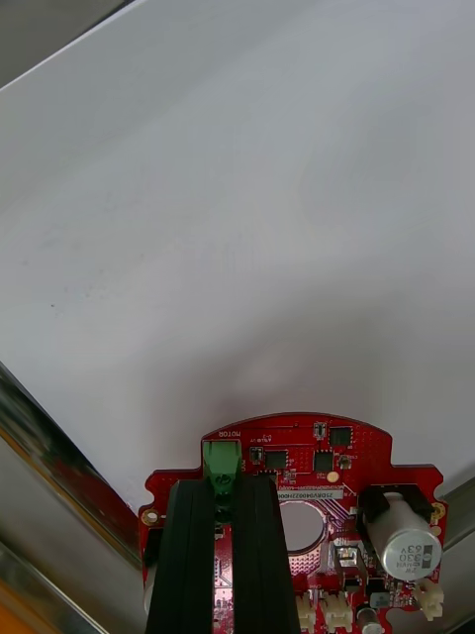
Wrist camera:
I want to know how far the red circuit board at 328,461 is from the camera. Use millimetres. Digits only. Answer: 125
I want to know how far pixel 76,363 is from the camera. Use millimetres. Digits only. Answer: 132
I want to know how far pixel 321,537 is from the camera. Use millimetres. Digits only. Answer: 129
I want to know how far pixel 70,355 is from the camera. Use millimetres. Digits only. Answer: 131
